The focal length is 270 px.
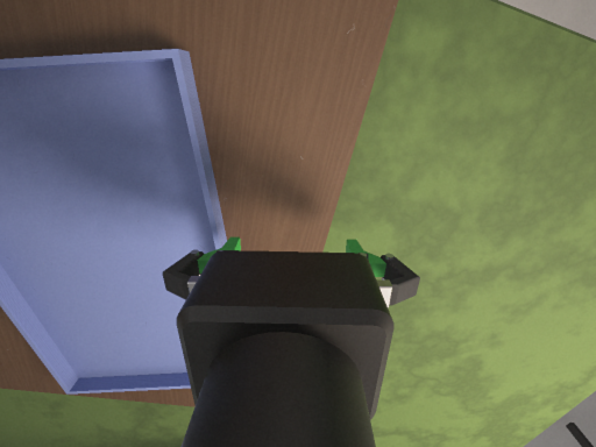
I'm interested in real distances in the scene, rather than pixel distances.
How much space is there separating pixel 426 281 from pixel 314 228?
109 mm

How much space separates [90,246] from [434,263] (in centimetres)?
26.6

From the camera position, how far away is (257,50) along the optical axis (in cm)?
15.0

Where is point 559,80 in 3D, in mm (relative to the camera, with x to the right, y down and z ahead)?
(154, -84, 161)

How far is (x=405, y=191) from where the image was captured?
192mm

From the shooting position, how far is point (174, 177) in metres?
0.18

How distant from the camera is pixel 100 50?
14.9 cm

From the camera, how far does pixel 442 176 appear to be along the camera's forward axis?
0.615 feet

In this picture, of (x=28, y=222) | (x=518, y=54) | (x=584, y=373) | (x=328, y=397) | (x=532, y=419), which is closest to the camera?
(x=328, y=397)

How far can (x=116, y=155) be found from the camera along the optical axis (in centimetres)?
17.2

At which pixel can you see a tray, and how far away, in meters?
(103, 212), 0.190 meters

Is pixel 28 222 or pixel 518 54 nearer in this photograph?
pixel 518 54

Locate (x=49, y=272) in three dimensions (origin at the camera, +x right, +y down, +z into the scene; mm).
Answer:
(-193, 38, 213)

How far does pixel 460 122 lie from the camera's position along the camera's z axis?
171 mm

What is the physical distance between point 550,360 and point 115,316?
16.68 inches

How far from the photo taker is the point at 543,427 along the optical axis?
13.57 inches

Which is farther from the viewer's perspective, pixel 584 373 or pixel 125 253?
pixel 584 373

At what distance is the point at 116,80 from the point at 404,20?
0.527ft
